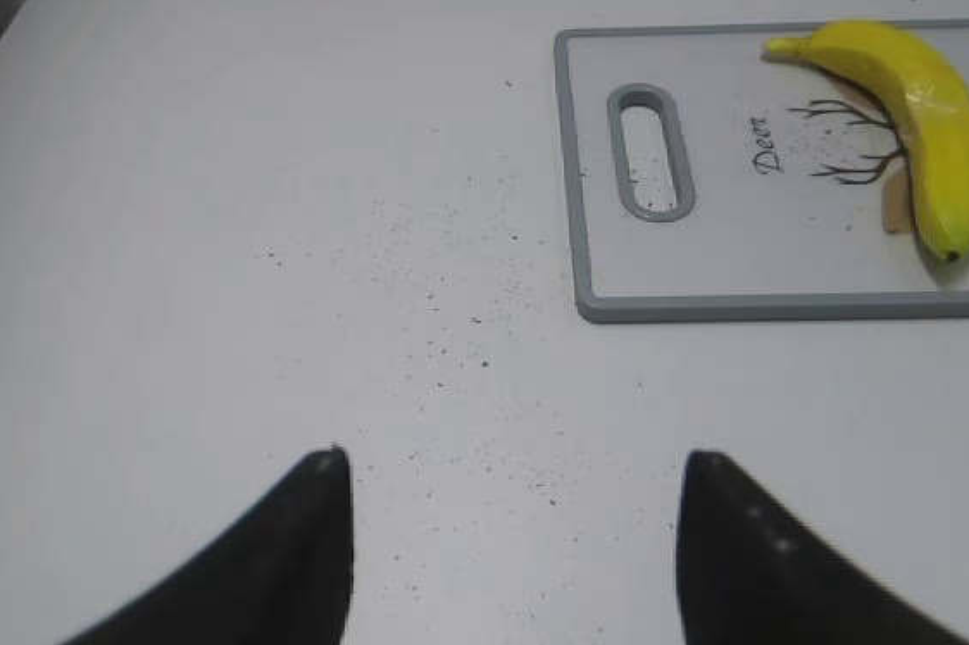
Operator: Give me the side offset to the banana @ (921, 90), measured from the fingertips. [centimeters] Just the number. Count left as positive.
Robot: -21.7
Operator: Depth reading at the banana @ (921, 90) in centimeters? Just the number.
Robot: 44.9
Operator: Along the gripper frame's vertical axis, how far is the banana @ (921, 90) from where the gripper points in centimeters? Just the number. Positive means down.
Robot: -1.2
